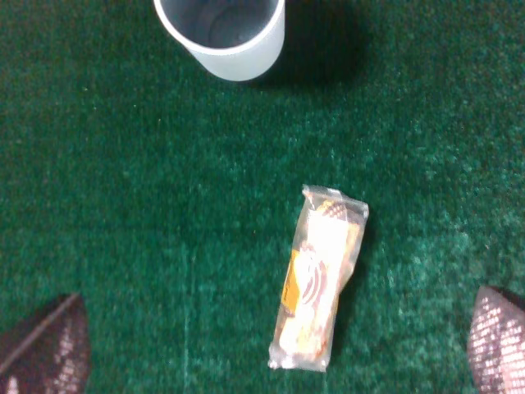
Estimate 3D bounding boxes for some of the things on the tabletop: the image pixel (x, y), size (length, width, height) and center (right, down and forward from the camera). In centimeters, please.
wrapped snack bar: [327, 239], [13.2, 4.8, 3.6], [4.0, 6.1, 36.4] cm

